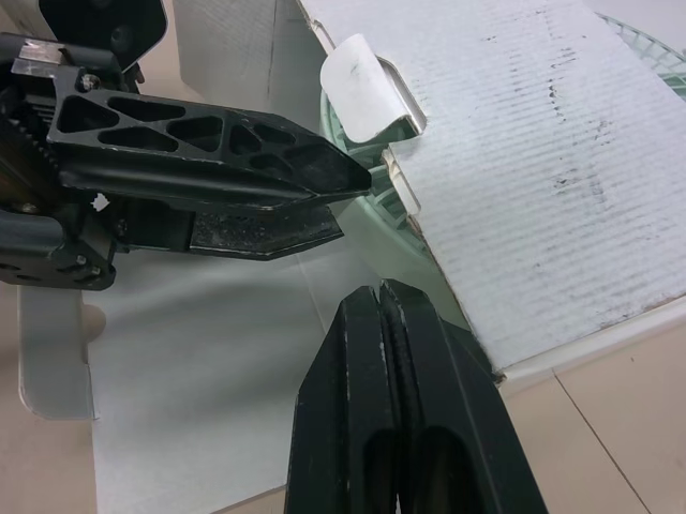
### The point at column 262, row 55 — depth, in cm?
17.2

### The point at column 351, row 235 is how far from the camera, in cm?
12.9

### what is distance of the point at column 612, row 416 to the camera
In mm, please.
168

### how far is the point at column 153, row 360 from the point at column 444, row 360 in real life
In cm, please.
11.7

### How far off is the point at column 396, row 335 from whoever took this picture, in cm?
7.8

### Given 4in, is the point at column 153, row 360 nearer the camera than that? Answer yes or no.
no

